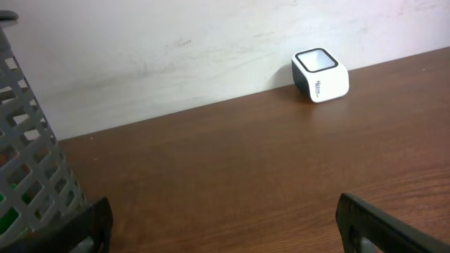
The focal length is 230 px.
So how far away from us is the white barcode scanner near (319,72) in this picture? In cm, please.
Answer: ~48.8 cm
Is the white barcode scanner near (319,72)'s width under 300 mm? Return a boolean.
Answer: true
